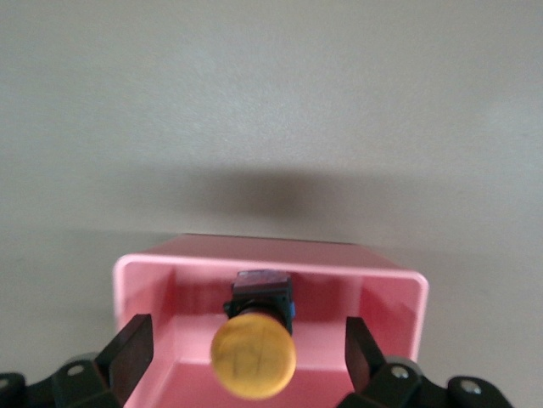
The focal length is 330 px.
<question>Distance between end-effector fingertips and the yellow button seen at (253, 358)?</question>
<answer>Around 28 millimetres</answer>
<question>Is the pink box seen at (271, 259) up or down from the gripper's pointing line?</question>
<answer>Up</answer>
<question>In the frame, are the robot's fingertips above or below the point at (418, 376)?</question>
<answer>Above</answer>
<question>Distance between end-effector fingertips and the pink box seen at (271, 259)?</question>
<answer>Around 34 millimetres</answer>
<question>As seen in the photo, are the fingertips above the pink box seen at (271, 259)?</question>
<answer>No</answer>
